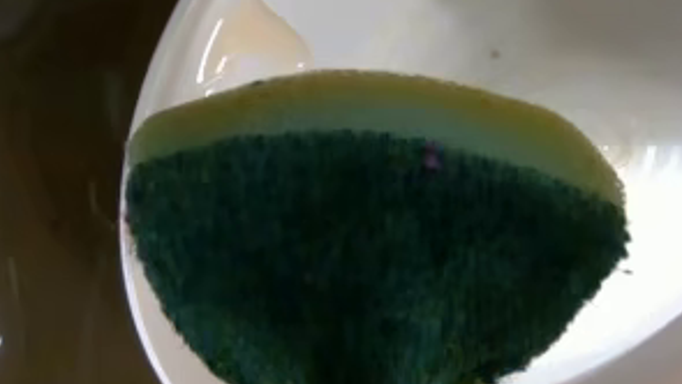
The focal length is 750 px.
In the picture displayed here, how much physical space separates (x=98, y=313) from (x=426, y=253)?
0.103 meters

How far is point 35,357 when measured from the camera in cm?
16.3

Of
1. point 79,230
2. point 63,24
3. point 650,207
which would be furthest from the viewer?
point 650,207

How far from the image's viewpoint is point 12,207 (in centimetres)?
14.4

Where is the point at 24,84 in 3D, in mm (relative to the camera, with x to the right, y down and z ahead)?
(-55, -19, 133)

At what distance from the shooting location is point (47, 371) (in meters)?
0.166

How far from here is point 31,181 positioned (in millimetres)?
142

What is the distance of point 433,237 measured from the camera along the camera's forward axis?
80mm

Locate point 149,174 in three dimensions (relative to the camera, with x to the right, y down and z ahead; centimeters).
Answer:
(-2.1, -0.2, 8.3)

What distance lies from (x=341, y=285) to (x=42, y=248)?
92mm

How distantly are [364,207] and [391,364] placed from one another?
0.057ft

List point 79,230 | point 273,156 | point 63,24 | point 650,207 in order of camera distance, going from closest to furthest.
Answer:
point 273,156
point 63,24
point 79,230
point 650,207

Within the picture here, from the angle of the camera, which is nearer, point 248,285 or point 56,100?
point 248,285

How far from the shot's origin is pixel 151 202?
0.274ft

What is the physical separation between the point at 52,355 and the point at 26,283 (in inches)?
0.78

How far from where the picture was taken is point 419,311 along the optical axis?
0.080 m

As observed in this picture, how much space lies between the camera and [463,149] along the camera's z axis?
80 millimetres

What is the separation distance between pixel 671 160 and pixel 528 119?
0.335 ft

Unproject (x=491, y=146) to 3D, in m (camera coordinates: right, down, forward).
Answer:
(0.016, -0.005, 0.081)

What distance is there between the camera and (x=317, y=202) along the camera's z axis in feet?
0.256

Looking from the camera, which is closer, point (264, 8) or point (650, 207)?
point (264, 8)

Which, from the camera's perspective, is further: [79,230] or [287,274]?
[79,230]

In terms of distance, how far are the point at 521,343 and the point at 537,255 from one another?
0.011m
